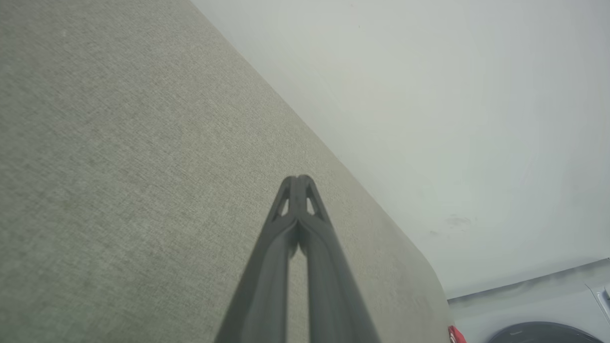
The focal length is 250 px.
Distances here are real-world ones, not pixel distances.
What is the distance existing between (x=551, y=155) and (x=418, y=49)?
510mm

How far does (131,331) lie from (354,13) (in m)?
0.604

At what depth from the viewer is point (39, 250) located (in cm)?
11.6

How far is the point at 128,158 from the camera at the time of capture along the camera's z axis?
0.168 metres

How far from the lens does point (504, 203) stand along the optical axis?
0.761 m

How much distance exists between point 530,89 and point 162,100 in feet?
2.508

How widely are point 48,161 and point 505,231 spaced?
44.30 inches

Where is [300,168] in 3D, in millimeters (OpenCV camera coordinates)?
(-6, -4, 333)

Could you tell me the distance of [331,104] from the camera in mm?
632

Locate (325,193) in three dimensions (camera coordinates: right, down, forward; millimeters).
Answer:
(29, 31, 348)

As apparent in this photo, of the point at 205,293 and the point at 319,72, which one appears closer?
the point at 205,293

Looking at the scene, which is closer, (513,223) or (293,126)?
(293,126)

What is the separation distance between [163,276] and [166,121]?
0.407 ft

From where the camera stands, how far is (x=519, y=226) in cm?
81.4

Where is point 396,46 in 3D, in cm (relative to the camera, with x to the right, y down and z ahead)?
(20.6, -28.2, 53.5)

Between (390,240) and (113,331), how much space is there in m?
0.422

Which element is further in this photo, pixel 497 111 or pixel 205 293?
pixel 497 111

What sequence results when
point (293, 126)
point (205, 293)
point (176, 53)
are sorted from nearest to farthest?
1. point (205, 293)
2. point (176, 53)
3. point (293, 126)

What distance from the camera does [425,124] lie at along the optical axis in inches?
25.02

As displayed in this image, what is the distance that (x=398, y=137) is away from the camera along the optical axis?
666 mm

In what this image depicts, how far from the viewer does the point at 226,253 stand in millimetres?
193

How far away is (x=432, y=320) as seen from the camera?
425mm

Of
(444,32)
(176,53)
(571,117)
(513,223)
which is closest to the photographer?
(176,53)
